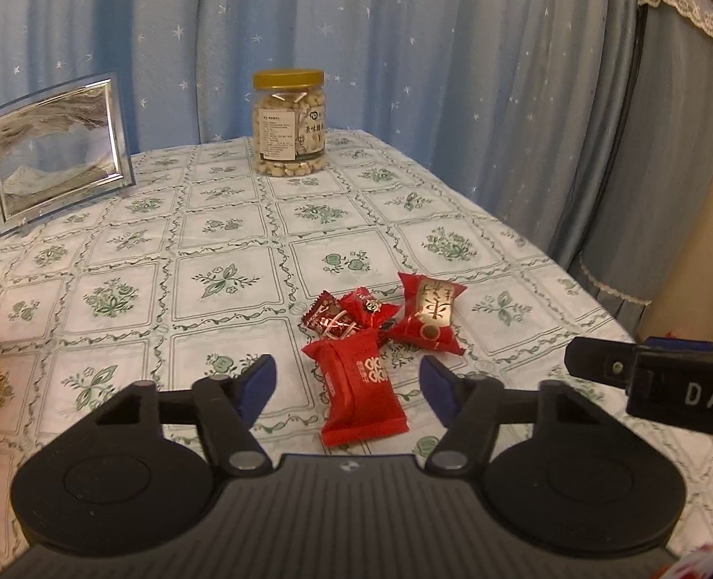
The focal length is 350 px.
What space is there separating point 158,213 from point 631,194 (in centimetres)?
120.3

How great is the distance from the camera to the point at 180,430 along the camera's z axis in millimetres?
156

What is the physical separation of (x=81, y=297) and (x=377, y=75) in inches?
28.01

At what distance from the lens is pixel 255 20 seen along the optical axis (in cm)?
51.1

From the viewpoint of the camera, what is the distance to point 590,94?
0.777 metres

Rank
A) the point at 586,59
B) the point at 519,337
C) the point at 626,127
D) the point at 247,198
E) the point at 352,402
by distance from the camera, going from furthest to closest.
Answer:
the point at 626,127 → the point at 586,59 → the point at 247,198 → the point at 519,337 → the point at 352,402

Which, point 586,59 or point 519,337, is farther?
point 586,59

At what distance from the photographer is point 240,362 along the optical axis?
20.2 centimetres

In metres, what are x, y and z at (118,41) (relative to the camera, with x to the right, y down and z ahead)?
(-0.478, -0.495, 0.432)

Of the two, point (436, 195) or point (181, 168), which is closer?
point (436, 195)

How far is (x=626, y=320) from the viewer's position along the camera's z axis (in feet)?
3.292

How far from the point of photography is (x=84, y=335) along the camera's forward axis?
0.642ft

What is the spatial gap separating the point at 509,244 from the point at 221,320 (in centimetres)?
28.4

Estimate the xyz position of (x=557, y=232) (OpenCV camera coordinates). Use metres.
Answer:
(0.761, -0.207, 1.135)

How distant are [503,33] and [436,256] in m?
0.693

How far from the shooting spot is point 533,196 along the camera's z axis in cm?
105.5

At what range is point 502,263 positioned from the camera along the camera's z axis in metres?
0.308

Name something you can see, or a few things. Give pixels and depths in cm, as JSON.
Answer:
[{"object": "red snacks", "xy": [362, 387], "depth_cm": 17.2}]
